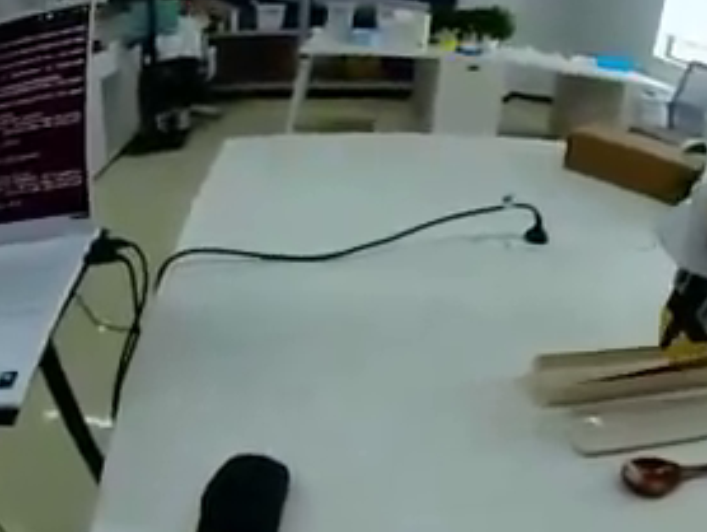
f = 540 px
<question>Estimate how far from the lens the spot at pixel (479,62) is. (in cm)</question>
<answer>~308.5 cm</answer>
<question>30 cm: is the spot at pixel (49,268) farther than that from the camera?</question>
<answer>yes</answer>
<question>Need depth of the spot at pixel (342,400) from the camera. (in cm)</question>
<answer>~49.7 cm</answer>
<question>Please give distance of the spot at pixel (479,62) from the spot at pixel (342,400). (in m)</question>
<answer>~3.021 m</answer>
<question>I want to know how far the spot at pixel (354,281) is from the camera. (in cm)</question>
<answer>~68.7 cm</answer>
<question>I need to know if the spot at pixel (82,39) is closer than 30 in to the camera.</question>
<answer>yes</answer>
